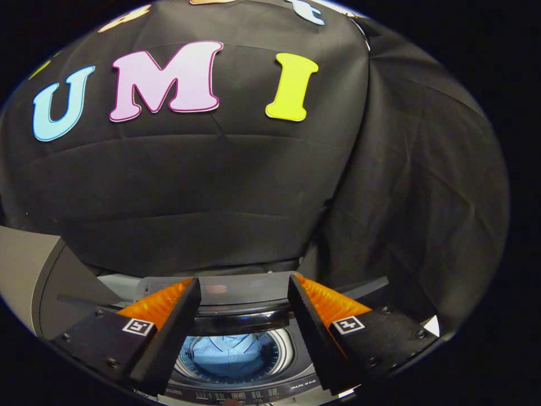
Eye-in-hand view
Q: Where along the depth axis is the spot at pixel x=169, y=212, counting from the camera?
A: Judging by eye, the spot at pixel x=169, y=212 is 55.6 cm from the camera.
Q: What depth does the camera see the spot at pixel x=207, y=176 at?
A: The distance from the camera to the spot at pixel x=207, y=176 is 53.5 cm.
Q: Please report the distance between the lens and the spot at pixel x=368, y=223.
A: Along the camera's viewing axis, the spot at pixel x=368, y=223 is 72.0 cm out.
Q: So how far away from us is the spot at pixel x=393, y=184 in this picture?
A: Seen from the camera, the spot at pixel x=393, y=184 lies at a depth of 60.7 cm.
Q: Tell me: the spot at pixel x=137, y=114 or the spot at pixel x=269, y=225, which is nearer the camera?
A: In this photo, of the spot at pixel x=137, y=114 and the spot at pixel x=269, y=225, the one closer to the camera is the spot at pixel x=137, y=114.
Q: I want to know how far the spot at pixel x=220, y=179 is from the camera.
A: The estimated depth of the spot at pixel x=220, y=179 from the camera is 55.8 cm.
